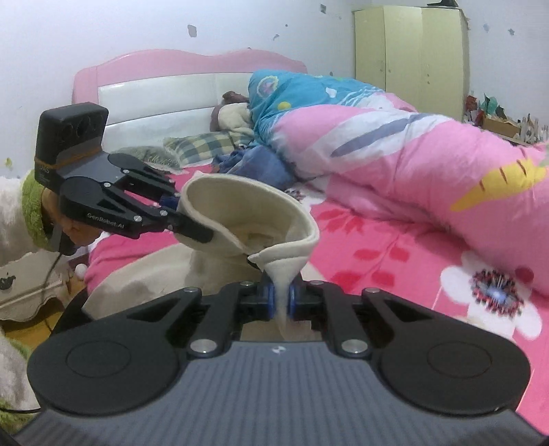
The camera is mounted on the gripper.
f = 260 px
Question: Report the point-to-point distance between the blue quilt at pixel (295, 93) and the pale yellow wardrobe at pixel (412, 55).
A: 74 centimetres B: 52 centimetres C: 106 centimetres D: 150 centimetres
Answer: D

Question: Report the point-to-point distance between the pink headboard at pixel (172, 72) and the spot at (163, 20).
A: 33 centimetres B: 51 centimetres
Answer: A

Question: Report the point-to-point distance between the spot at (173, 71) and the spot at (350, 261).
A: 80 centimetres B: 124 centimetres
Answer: B

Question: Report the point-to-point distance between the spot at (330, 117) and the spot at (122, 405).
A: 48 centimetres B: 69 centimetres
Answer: B

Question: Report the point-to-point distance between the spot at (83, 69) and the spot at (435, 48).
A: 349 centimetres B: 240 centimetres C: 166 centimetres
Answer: B

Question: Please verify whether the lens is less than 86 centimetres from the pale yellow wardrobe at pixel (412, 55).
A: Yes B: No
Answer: B

